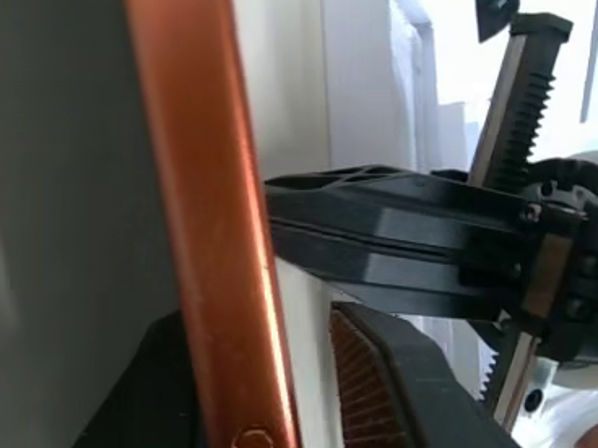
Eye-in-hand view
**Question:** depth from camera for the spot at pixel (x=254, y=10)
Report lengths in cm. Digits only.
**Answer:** 15.4

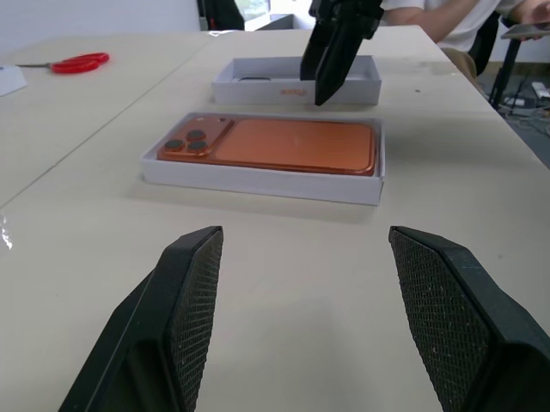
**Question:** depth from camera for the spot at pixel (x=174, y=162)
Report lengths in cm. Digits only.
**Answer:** 23.8

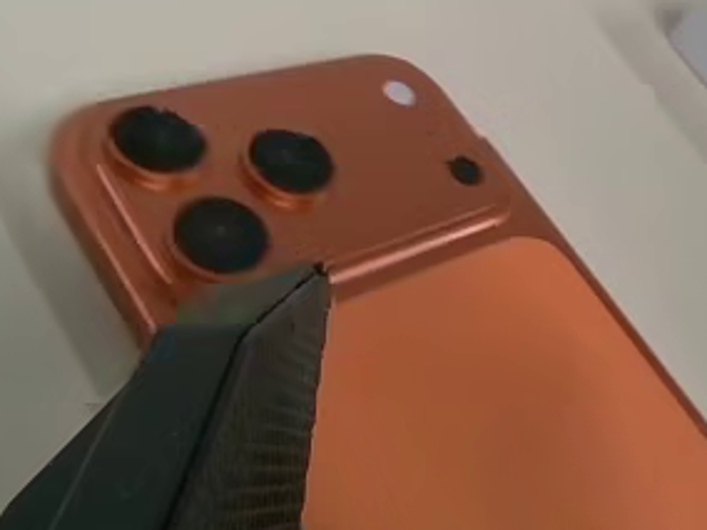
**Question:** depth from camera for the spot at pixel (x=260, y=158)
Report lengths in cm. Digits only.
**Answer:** 16.0

